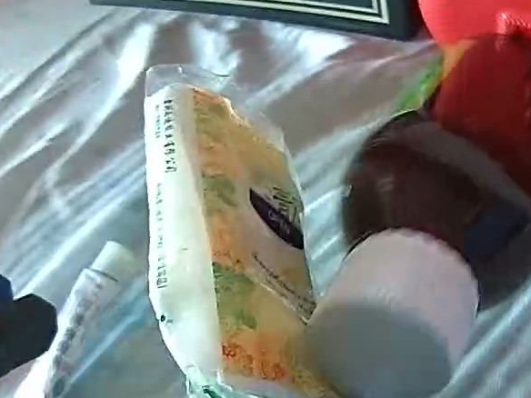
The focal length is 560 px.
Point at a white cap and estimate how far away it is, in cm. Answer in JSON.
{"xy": [394, 316], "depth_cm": 9.3}
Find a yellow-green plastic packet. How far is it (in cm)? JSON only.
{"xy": [225, 253], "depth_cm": 9.9}
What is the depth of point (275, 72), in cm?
29.2
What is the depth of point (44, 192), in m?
0.26
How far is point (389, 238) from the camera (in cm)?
10.5
